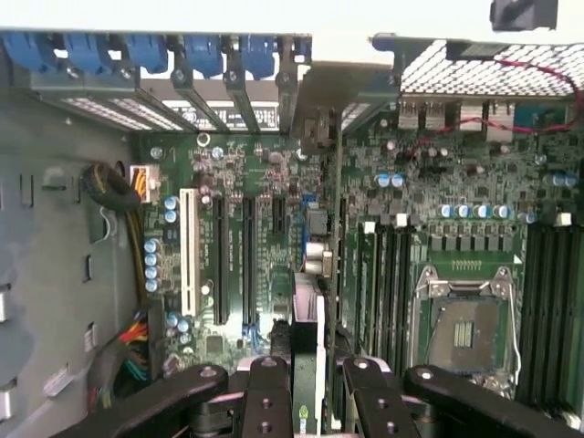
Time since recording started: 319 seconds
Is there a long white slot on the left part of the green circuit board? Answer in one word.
Yes
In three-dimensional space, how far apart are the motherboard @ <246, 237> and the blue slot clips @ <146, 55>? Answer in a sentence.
The distance separating the motherboard @ <246, 237> and the blue slot clips @ <146, 55> is roughly 142 mm.
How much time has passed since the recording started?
319 seconds have passed since the recording started.
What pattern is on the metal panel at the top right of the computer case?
It has a mesh pattern of many small holes.
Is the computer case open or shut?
Open, with the inside exposed
